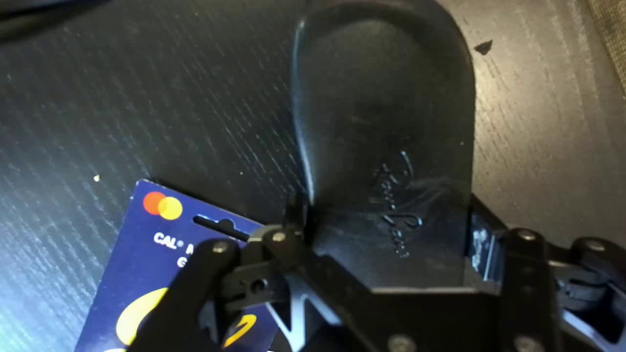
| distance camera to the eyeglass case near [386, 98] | 5.3 inches. |
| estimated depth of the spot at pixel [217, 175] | 7.0 inches. |
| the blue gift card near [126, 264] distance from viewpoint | 7.1 inches. |
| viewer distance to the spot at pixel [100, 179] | 6.9 inches. |
